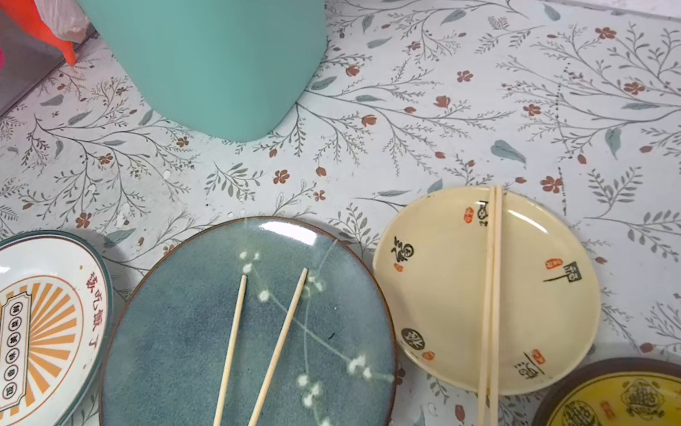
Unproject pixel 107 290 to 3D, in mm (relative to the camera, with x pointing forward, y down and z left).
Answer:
(310, 61, 196)

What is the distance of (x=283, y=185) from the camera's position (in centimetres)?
38.3

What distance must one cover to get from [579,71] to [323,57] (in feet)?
0.864

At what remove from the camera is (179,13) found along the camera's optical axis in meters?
0.293

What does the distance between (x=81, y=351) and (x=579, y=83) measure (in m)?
0.508

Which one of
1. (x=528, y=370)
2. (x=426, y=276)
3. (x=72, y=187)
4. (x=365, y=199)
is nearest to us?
(x=528, y=370)

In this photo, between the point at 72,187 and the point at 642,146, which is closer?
the point at 642,146

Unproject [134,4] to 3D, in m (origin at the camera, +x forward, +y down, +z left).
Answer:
(0.296, -0.147, 0.158)

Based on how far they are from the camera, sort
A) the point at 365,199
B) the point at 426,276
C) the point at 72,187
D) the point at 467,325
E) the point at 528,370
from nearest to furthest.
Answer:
1. the point at 528,370
2. the point at 467,325
3. the point at 426,276
4. the point at 365,199
5. the point at 72,187

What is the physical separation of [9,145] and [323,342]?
46.2 cm

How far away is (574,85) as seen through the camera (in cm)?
41.5

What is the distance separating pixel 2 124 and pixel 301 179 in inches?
16.47

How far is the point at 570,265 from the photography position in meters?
0.305

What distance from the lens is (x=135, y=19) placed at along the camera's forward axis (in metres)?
0.309

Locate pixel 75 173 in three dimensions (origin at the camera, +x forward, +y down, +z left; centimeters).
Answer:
(41.9, -4.1, 29.9)

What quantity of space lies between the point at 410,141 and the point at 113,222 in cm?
30.5

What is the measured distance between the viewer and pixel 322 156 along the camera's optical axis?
398 millimetres

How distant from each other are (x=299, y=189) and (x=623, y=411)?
28.2 centimetres

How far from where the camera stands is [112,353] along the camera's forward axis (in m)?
0.277

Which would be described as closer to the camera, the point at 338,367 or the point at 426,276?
the point at 338,367

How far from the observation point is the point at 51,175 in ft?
1.378

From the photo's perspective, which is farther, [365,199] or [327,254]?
[365,199]

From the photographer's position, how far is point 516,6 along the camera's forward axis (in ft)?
1.598
